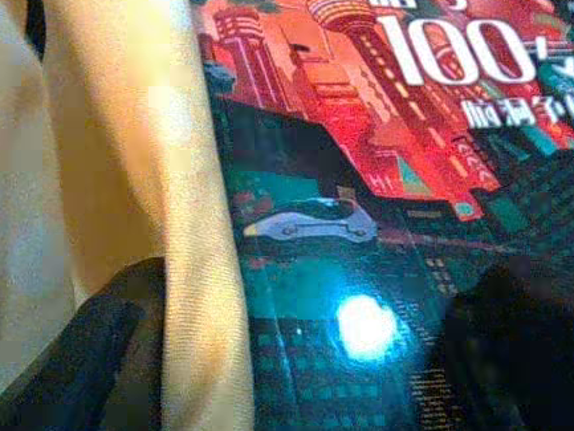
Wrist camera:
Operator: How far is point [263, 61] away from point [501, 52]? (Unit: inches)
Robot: Roughly 2.6 inches.
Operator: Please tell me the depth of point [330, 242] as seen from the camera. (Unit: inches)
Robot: Close to 4.3 inches.
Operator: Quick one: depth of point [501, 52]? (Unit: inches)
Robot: Point [501, 52] sits about 5.7 inches away.
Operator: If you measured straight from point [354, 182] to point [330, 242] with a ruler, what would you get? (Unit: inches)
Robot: Around 0.6 inches.
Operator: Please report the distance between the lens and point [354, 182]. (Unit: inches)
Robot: Close to 4.6 inches.
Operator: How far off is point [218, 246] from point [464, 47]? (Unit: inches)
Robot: ~3.7 inches
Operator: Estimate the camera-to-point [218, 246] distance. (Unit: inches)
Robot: Its depth is about 3.5 inches.
